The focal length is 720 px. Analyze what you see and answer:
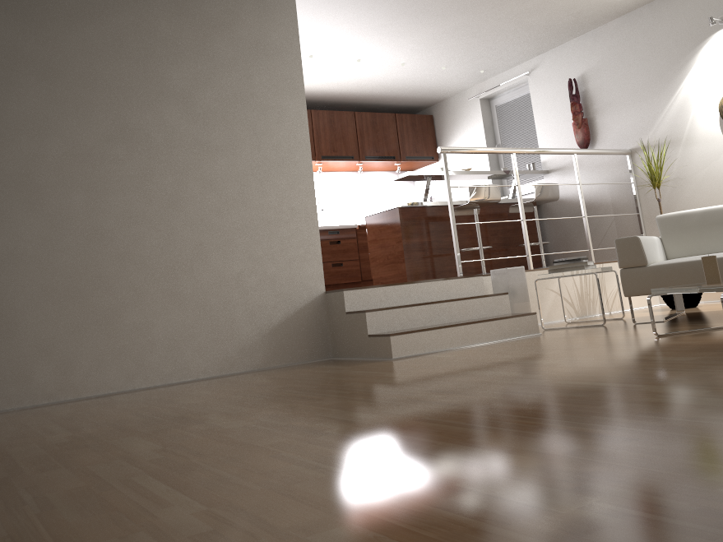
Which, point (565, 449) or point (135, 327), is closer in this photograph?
point (565, 449)

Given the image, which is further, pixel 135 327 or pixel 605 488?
pixel 135 327

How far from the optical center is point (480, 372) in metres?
3.27

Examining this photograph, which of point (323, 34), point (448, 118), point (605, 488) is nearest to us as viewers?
point (605, 488)

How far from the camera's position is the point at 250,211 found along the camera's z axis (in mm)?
4802

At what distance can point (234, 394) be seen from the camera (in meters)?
3.54

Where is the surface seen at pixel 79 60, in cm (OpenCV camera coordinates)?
(-174, -129, 430)

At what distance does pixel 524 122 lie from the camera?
8250 millimetres

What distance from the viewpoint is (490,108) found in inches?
344

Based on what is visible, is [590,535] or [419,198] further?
[419,198]

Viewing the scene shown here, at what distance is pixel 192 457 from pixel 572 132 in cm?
635

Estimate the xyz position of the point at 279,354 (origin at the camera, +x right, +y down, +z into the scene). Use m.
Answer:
(-0.54, 0.53, 4.83)

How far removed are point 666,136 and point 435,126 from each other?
154 inches

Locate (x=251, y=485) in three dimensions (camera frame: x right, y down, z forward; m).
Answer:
(-0.24, 0.47, 1.68)

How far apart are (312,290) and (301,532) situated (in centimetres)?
371

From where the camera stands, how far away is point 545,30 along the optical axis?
22.9 feet

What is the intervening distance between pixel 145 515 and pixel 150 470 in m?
0.47

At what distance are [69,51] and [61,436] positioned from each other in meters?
2.52

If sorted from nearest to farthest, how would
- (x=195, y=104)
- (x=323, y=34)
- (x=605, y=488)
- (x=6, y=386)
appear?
(x=605, y=488) < (x=6, y=386) < (x=195, y=104) < (x=323, y=34)

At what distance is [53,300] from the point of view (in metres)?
4.14

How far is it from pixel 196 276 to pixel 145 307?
0.36 m

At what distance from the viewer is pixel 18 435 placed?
297 cm

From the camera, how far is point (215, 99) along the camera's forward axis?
4734 millimetres
